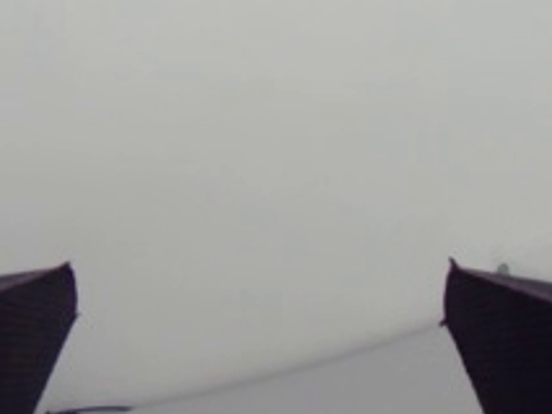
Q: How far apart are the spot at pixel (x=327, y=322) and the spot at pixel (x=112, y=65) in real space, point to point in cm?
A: 45.6 centimetres.
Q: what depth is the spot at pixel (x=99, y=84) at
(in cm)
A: 75.9 centimetres.
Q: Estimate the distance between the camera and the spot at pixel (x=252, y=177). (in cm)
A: 77.4 centimetres.
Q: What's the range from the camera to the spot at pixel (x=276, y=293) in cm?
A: 79.5 centimetres.
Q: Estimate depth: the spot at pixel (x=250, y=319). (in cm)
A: 80.0 centimetres.
